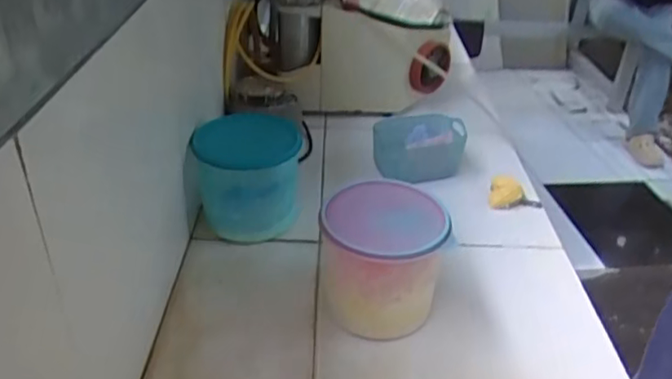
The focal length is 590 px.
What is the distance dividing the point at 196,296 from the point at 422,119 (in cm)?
52.6

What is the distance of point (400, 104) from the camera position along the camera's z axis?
1.666 metres

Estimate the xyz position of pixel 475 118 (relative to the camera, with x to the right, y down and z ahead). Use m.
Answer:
(0.266, -0.135, 1.138)

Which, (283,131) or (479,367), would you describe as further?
(283,131)

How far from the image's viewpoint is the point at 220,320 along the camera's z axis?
0.802 m

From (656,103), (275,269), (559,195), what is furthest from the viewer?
(559,195)

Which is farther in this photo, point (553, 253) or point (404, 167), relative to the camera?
point (404, 167)

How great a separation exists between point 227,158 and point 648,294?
5.599 feet

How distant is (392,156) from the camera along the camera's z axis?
106.9 centimetres

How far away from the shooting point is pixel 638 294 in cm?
201.0

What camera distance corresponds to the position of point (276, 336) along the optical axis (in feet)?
2.576

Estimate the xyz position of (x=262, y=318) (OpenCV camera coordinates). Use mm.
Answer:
(-101, 176, 811)

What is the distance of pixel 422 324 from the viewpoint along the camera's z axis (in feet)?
2.592

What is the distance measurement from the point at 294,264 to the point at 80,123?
1.374 feet

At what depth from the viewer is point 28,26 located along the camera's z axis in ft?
1.328

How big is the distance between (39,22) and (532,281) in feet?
2.383

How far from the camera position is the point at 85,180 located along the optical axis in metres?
1.057

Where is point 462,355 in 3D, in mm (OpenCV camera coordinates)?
(163, 213, 762)

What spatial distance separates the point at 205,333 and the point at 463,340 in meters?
0.336

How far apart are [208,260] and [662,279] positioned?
68.62 inches

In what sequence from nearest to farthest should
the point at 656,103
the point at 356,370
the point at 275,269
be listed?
the point at 356,370 → the point at 275,269 → the point at 656,103

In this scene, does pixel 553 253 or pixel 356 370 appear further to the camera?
pixel 553 253

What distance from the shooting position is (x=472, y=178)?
42.63 inches
